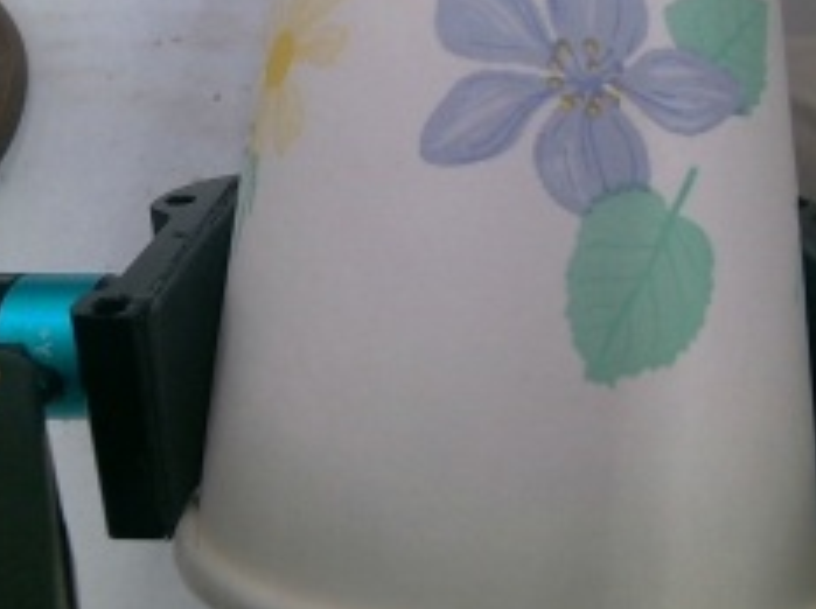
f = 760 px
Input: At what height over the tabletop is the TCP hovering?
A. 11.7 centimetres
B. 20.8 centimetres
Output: A.
